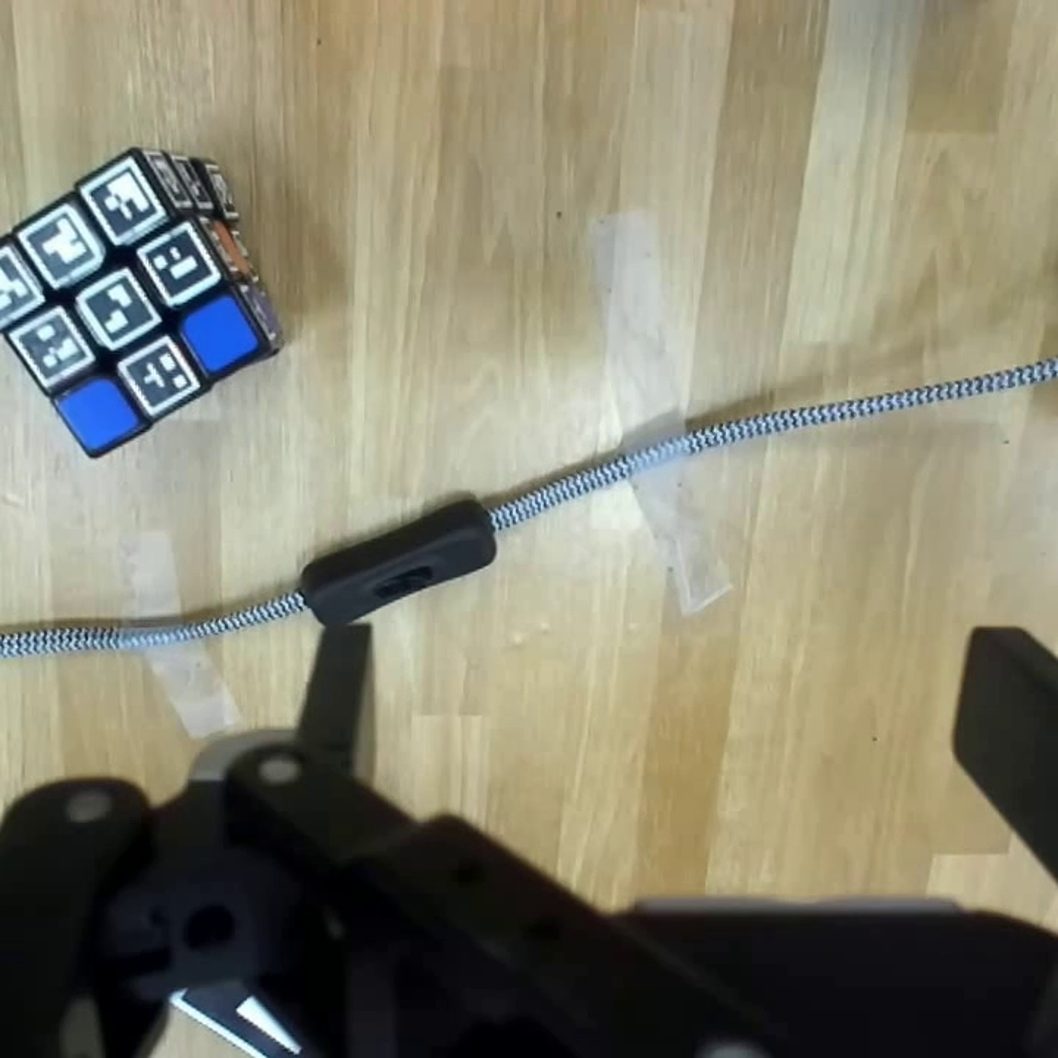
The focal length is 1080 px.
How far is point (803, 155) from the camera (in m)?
0.304
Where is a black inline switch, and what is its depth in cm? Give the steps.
Position in the image: (441, 545)
Opposite edges: (306, 601), (491, 525)
Apparent span = sqrt((491 - 306)**2 + (601 - 525)**2) = 200 px
Actual span ~ 5.9 cm
Distance = focal length * actual span / apparent span = 1080 * 5.9 / 200 = 31.9 cm
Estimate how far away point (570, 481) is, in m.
0.323
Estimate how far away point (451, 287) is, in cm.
31.0
